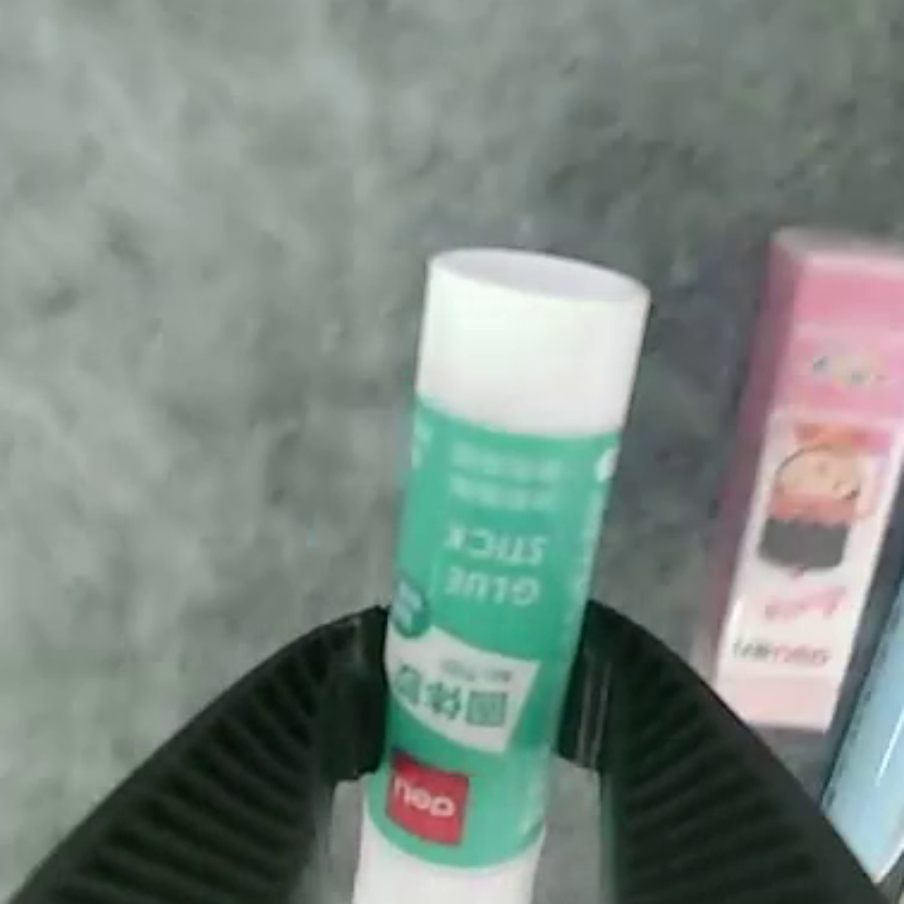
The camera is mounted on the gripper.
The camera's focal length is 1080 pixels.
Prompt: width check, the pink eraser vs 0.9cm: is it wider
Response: Yes

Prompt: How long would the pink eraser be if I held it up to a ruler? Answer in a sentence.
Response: In the real world, the longest dimension of the pink eraser is about 6.0cm.

